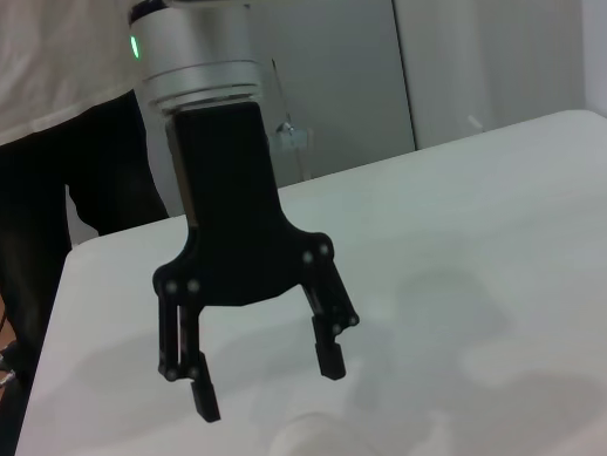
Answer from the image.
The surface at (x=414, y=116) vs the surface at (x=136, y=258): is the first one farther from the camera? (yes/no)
Yes
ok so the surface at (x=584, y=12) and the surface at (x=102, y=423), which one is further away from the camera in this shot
The surface at (x=584, y=12) sits farther back.
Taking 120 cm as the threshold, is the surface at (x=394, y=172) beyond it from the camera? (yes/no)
No
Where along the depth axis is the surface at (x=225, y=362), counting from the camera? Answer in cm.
53.8 cm or so.
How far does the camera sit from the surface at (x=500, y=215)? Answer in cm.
Maybe 65.4 cm.
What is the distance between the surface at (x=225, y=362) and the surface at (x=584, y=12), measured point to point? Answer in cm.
That's roughly 56.1 cm.
